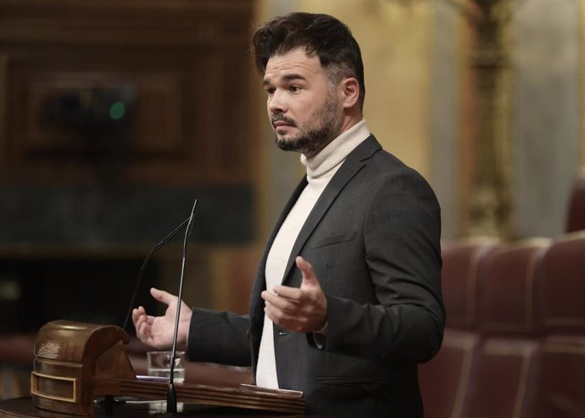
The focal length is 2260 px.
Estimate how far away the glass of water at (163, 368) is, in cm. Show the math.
Endpoints: (147, 367), (184, 367)
True size ≈ 6.9 cm
Size in the image = 184 − 147 = 37 px
Depth = focal length × true size / size in the image = 2260 × 6.9 / 37 = 421.5 cm
